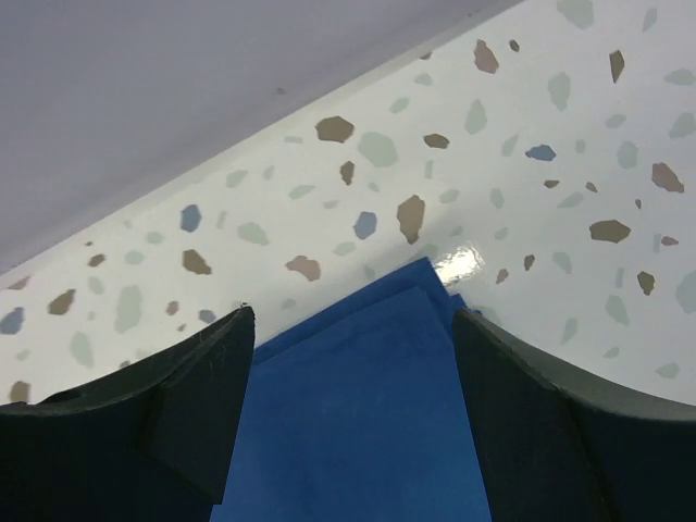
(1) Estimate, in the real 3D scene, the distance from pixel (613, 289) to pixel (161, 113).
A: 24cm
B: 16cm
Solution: A
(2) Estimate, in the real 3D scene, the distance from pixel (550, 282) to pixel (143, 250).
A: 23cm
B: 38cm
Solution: A
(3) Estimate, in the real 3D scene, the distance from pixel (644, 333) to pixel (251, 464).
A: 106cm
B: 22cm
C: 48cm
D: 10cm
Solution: B
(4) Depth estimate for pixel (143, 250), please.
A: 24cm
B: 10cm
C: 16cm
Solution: A
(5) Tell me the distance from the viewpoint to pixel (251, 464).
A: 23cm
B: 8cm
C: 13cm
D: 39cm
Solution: A
